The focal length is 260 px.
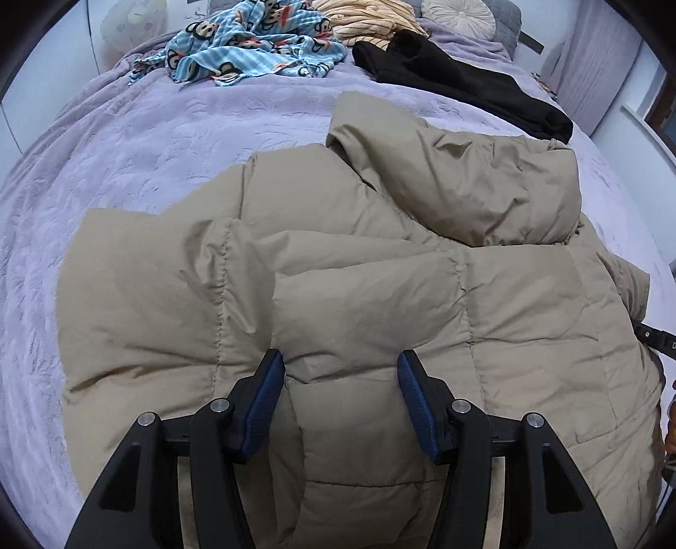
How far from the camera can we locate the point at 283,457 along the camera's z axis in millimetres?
80

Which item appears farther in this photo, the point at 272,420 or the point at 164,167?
the point at 164,167

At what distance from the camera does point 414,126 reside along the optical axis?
0.141 metres

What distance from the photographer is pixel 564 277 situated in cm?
11.9

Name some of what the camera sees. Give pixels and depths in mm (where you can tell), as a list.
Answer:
- blue monkey-print garment (253, 46)
- striped cream garment (372, 16)
- black garment (456, 88): 304 mm
- round pillow (458, 13)
- large beige puffer jacket (359, 287): 103 mm

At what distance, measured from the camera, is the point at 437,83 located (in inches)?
11.72

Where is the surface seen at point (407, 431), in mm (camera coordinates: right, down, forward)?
(26, 56, 88)

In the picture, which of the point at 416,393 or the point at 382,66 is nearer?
the point at 416,393

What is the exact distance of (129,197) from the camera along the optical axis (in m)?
0.159

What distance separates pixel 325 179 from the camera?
0.137m

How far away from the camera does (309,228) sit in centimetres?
12.3

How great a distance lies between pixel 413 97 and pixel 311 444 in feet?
1.197

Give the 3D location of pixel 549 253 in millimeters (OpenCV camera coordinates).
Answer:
(139, -23, 130)

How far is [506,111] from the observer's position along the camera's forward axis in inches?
12.72

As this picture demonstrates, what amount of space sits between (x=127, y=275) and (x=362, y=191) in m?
0.128

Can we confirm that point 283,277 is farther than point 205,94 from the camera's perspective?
No

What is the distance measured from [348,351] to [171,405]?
2.96 inches
